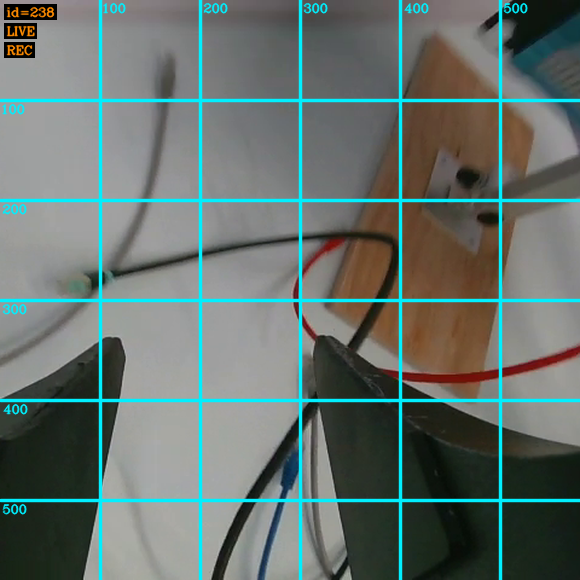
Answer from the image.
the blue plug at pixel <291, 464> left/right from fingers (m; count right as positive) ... +0.062
